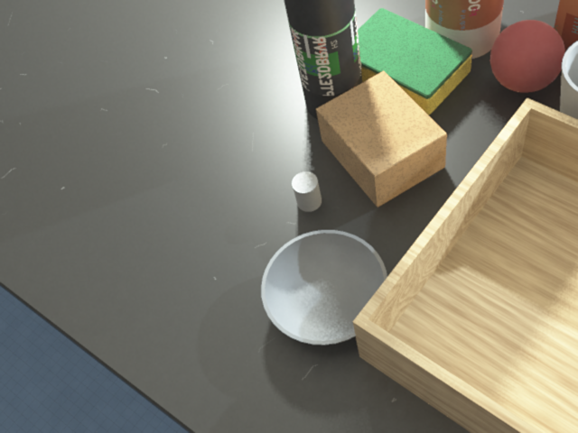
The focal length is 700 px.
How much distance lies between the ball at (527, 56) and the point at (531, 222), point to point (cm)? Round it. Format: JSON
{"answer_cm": 15}
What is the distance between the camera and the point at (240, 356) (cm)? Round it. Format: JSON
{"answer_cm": 58}
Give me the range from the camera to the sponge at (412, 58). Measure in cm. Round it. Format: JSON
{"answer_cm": 68}
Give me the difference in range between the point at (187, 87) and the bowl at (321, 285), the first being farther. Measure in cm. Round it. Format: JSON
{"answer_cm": 16}
